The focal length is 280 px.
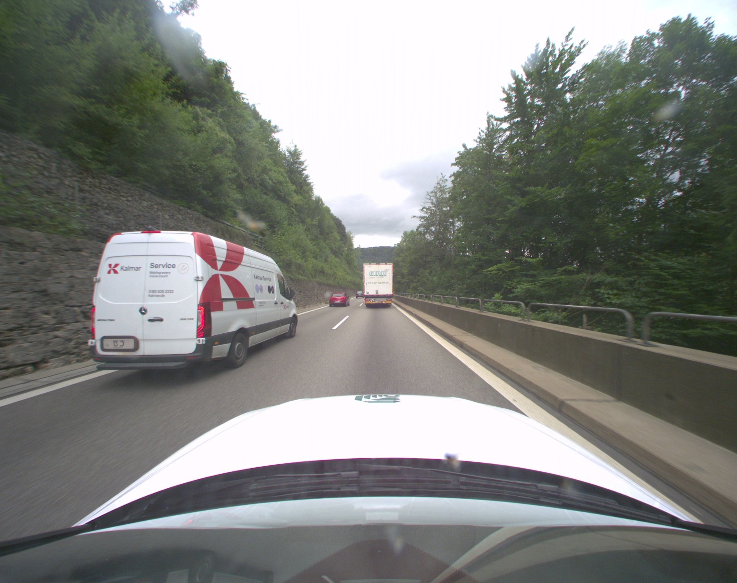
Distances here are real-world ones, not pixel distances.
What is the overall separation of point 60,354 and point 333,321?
1053 cm

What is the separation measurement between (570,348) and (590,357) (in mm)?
431

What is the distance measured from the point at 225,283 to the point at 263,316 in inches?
68.8

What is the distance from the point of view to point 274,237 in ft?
74.2

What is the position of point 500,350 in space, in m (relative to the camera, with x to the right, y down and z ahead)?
(2.81, 1.32, 6.09)

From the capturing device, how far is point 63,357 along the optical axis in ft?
10.9

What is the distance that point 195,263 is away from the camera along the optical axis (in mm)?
4408

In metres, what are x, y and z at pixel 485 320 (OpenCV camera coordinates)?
(3.08, 0.82, 7.57)

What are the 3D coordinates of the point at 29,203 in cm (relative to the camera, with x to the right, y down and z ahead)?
(-783, -195, 627)

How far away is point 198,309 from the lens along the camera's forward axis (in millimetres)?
4354

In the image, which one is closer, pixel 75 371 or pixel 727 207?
pixel 75 371

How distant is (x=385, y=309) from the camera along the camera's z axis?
23.0 meters

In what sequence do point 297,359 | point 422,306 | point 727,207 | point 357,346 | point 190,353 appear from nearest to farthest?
1. point 190,353
2. point 297,359
3. point 357,346
4. point 727,207
5. point 422,306

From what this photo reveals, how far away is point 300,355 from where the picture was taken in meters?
6.50

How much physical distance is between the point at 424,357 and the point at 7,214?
8.71 m

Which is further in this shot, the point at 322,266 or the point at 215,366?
the point at 322,266

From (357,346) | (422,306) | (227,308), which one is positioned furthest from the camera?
(422,306)

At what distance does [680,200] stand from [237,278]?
67.7 ft

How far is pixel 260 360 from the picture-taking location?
6115 millimetres

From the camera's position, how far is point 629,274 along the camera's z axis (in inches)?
492

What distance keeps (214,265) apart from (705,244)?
1549 centimetres

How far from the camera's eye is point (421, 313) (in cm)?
1636

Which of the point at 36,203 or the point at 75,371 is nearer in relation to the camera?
the point at 75,371
